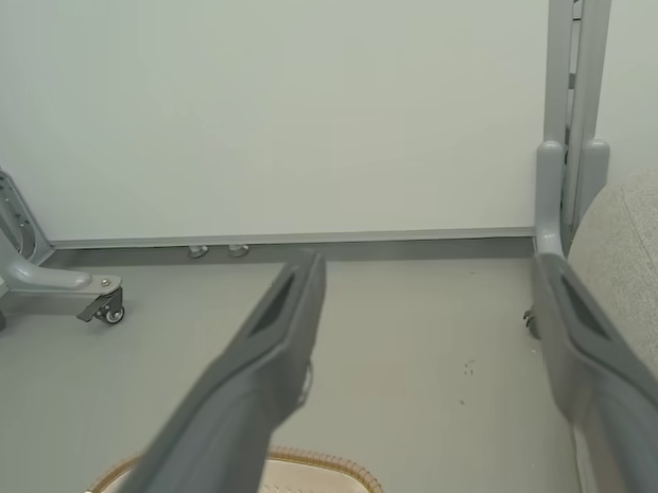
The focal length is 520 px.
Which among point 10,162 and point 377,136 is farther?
point 10,162

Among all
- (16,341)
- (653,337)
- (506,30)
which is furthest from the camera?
(16,341)

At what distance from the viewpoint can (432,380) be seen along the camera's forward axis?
73.3 cm

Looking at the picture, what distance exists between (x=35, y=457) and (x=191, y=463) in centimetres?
84.9

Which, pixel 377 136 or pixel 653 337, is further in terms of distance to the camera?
pixel 377 136

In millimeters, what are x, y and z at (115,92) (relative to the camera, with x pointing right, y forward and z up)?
(-338, 876, 246)

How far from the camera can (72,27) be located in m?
0.826

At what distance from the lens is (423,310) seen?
848 millimetres

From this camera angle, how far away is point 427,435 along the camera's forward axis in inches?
26.21

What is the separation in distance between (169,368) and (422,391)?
403 mm

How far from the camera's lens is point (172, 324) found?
3.113ft

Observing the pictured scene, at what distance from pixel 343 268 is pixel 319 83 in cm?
34.8

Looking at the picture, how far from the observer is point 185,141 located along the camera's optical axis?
35.55 inches

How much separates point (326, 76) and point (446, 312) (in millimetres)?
413

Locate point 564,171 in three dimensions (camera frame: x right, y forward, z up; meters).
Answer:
(0.367, 0.772, 0.117)

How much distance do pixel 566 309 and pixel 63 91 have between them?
3.188 ft

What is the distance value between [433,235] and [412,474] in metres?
0.408

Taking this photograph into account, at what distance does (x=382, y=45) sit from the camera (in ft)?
2.406

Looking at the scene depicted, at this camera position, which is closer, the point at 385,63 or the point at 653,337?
the point at 653,337

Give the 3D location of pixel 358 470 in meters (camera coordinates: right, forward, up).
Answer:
(0.027, 0.474, -0.199)

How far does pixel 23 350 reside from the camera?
97.7cm

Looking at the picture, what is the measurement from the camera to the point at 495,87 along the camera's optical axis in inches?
28.72

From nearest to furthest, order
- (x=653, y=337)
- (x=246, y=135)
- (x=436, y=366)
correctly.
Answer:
(x=653, y=337)
(x=436, y=366)
(x=246, y=135)
